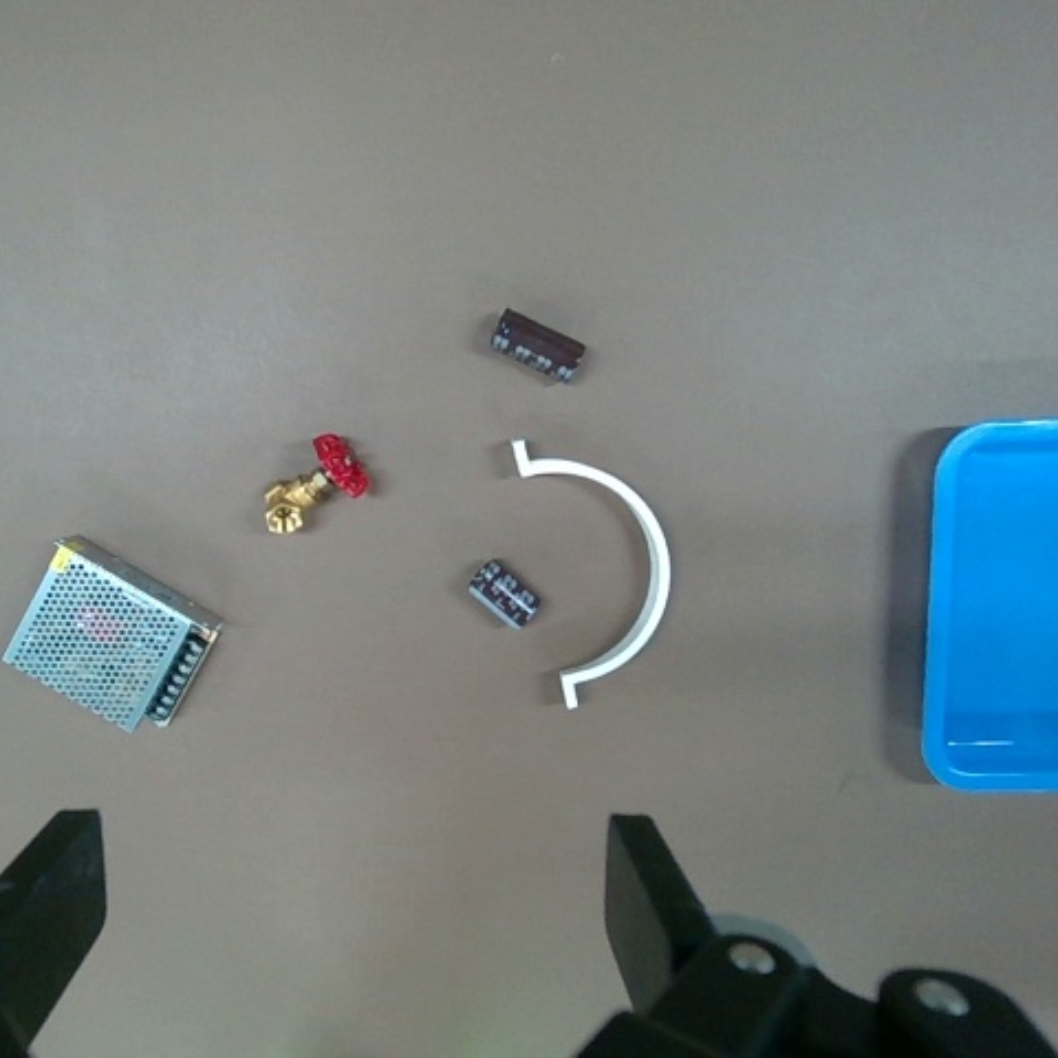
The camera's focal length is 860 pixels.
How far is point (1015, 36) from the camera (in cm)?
57.1
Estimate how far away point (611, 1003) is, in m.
0.676
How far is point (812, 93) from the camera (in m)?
0.581
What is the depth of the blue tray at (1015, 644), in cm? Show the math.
Physical span: about 26.3 cm
Edges: (1015, 422), (1015, 790)
Span in the image = 790 - 422 = 368 px
Depth = focal length * physical span / span in the image = 860 * 26.3 / 368 = 61.5 cm
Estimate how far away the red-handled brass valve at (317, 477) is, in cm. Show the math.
Physical span: about 7.2 cm
Edges: (267, 505), (354, 457)
Span in the image = sqrt((354 - 267)^2 + (505 - 457)^2) = 99 px
Depth = focal length * physical span / span in the image = 860 * 7.2 / 99 = 62.5 cm
